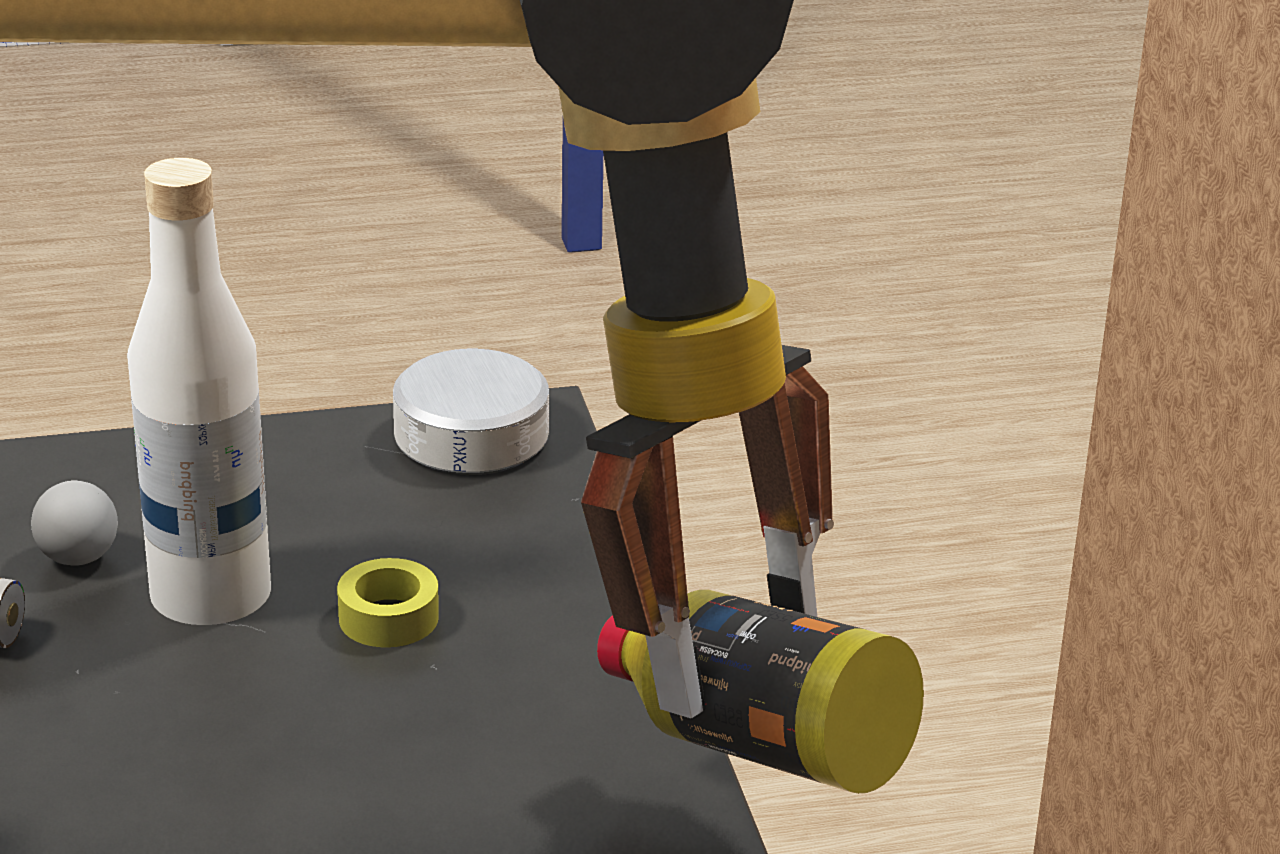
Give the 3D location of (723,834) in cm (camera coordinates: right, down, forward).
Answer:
(3.7, 18.0, 111.8)

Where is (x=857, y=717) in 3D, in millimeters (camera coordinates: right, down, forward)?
(88, 118, 1026)

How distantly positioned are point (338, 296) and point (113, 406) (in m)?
0.360

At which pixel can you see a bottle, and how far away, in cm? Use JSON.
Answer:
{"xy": [196, 415], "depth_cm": 118.1}

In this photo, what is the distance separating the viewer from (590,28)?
0.926m

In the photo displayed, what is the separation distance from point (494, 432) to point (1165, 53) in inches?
16.85

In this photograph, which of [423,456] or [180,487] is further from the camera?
[423,456]

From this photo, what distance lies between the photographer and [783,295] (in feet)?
10.441

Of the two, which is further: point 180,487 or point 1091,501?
point 1091,501

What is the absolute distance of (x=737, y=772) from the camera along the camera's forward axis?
7.784 ft

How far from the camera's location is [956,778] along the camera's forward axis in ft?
7.784

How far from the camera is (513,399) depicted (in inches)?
53.80

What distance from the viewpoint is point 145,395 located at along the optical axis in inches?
46.56

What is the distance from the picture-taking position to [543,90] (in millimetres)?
3708

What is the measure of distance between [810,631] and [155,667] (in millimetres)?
349

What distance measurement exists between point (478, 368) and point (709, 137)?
0.454m

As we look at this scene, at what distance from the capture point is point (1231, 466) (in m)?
1.371

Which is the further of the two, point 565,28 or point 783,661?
point 783,661
